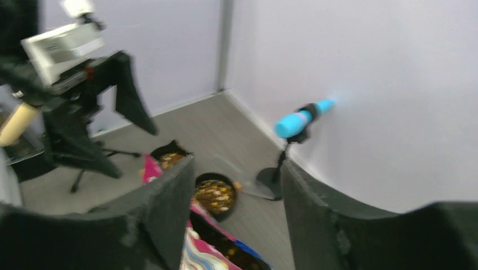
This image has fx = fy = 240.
Question: 35 cm forward along the gripper axis — would that still leave it short of the blue microphone @ x=291, y=125? Return a boolean.
Answer: False

Question: Would you say the blue microphone @ x=291, y=125 is left or right of the gripper?
Answer: Right

